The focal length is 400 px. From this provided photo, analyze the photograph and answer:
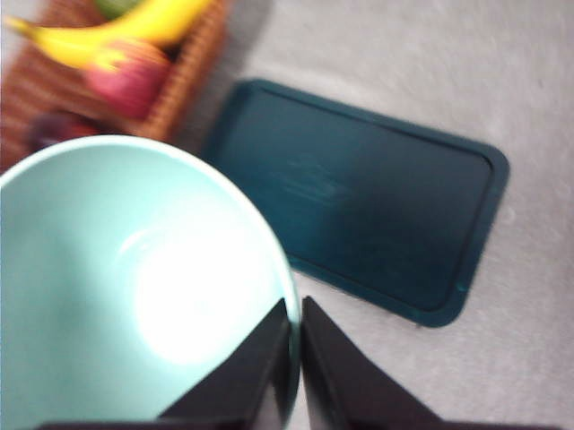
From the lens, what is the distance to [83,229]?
15.3 cm

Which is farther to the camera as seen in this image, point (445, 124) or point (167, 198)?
point (445, 124)

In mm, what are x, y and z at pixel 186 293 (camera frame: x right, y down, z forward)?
(-44, 33, 167)

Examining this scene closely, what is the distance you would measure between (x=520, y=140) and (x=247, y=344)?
0.337 m

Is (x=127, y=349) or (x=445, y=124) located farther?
(x=445, y=124)

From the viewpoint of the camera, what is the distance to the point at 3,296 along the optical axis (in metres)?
0.139

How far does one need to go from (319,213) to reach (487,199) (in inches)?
5.44

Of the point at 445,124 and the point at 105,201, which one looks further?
the point at 445,124

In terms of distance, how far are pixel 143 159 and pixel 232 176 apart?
0.254m

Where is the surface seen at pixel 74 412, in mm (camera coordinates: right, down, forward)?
(-78, 71, 145)

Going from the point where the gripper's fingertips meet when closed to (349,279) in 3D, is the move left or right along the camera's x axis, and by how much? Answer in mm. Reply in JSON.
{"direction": "right", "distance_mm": 45}

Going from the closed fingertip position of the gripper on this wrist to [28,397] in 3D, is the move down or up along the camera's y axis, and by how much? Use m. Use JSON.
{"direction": "down", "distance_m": 0.033}

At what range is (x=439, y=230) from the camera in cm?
33.4

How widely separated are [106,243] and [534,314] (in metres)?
0.302

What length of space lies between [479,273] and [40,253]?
0.977ft

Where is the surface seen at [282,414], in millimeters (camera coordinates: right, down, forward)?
(-3, 51, 103)

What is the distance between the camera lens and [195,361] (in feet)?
0.531

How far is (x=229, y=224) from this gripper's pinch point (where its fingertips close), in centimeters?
4.8

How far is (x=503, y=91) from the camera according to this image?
35.9 centimetres

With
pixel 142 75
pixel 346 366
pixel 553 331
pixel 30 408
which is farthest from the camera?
pixel 142 75

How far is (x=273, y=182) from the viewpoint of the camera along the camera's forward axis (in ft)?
1.232

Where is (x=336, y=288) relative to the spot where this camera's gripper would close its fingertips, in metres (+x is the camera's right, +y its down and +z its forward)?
(0.035, 0.034, 0.216)

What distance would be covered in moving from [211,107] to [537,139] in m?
0.302

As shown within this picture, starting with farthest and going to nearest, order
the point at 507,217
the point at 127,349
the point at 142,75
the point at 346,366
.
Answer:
the point at 142,75
the point at 507,217
the point at 127,349
the point at 346,366

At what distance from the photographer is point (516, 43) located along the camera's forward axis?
369 millimetres

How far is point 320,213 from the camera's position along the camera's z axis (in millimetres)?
358

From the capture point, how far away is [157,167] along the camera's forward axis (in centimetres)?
13.7
